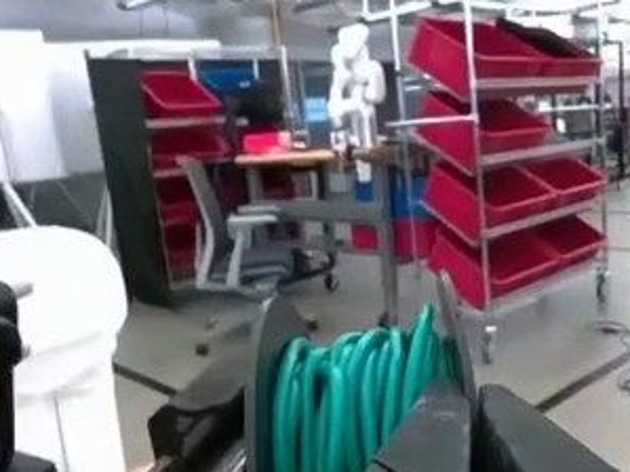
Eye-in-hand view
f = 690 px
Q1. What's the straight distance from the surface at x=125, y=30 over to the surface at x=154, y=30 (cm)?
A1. 21.2 centimeters

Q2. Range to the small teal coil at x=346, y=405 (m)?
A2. 0.108 meters

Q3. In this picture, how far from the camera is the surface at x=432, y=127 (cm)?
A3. 310.9 centimeters

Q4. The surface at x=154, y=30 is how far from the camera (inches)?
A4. 219.5 inches

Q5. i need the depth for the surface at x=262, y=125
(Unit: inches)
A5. 186.1 inches

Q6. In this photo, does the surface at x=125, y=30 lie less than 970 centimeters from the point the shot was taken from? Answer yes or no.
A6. yes

